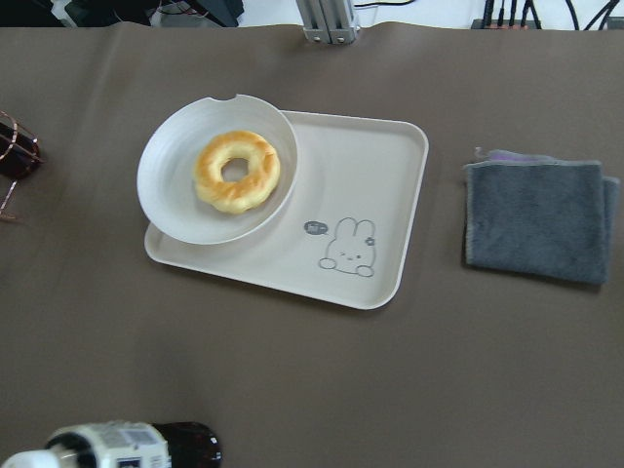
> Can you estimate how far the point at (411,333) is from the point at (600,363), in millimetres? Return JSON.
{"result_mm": 160}
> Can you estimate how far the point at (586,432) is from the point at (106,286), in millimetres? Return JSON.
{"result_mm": 516}
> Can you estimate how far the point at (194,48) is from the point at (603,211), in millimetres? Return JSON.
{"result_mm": 562}
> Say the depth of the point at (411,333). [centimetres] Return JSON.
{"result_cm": 43.5}
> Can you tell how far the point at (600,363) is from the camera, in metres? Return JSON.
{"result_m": 0.386}
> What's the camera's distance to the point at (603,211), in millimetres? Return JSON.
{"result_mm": 423}
